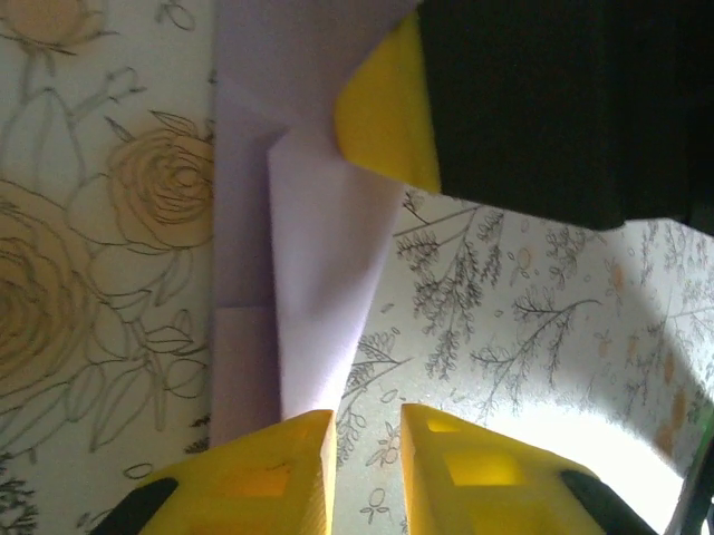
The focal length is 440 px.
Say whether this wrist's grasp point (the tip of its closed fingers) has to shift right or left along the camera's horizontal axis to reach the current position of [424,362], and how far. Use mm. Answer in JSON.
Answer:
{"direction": "right", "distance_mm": 19}

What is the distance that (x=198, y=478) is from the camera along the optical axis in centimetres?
6.4

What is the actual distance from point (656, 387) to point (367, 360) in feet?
0.812

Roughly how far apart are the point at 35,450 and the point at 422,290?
10.6 cm

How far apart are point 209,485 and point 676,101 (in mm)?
101

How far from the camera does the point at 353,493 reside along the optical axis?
0.126 meters

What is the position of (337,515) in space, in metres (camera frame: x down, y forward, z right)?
(0.070, 0.123, -0.007)

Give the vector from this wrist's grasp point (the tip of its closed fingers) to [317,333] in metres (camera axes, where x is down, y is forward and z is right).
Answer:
(-0.017, 0.024, -0.014)

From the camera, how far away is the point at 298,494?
0.195 ft

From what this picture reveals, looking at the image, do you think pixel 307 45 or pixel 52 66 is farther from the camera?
pixel 307 45

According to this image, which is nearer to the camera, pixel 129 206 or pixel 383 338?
pixel 129 206

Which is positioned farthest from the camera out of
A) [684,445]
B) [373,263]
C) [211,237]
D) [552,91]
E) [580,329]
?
[684,445]

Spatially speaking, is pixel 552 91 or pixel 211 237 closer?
pixel 552 91

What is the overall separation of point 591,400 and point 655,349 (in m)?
0.091

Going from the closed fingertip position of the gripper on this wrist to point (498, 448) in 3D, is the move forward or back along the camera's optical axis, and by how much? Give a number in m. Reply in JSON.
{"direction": "back", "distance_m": 0.023}

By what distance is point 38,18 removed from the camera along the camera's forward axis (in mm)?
80

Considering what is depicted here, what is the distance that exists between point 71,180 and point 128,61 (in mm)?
28

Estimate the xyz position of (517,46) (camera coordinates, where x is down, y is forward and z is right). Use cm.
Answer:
(-4.0, 7.7, 2.8)

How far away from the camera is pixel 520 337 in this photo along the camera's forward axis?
18.0 cm

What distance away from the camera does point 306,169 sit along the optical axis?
0.380 feet

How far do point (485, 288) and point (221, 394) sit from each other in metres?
0.105

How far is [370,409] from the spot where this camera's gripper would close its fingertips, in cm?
3.7

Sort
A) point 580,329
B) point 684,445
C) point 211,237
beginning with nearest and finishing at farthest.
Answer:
point 211,237, point 580,329, point 684,445

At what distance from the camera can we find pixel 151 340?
92 millimetres

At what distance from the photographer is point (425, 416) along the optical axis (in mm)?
84

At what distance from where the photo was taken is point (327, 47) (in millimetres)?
120

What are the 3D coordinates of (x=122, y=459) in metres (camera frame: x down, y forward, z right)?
(0.040, 0.089, -0.049)
